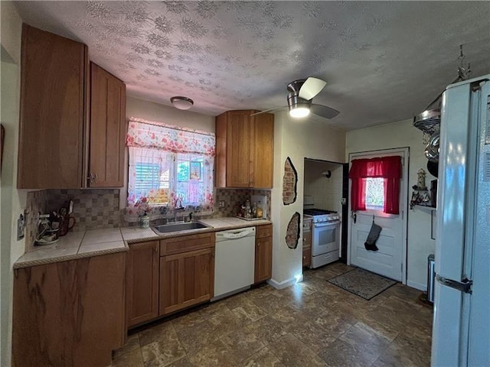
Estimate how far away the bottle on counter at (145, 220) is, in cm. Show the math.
Edges: (145, 211), (144, 228)
Physical size ≈ 19.8 cm
Size in pixels = √((145 - 144)² + (228 - 211)²) = 17 px
Focal length ≈ 200 px
Distance = focal length · physical size / size in pixels = 200 · 19.8 / 17 = 232.9 cm
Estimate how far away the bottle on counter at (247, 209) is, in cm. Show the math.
Edges: (248, 198), (248, 218)
Physical size ≈ 30.7 cm
Size in pixels = 218 - 198 = 20 px
Distance = focal length · physical size / size in pixels = 200 · 30.7 / 20 = 307.0 cm
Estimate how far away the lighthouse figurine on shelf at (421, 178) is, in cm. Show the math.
Edges: (421, 168), (422, 189)
Physical size ≈ 30.3 cm
Size in pixels = √((422 - 421)² + (189 - 168)²) = 21 px
Distance = focal length · physical size / size in pixels = 200 · 30.3 / 21 = 288.6 cm
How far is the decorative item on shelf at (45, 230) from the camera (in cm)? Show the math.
Edges: (49, 213), (45, 245)
Physical size ≈ 27.0 cm
Size in pixels = √((49 - 45)² + (245 - 213)²) = 32 px
Distance = focal length · physical size / size in pixels = 200 · 27.0 / 32 = 168.8 cm
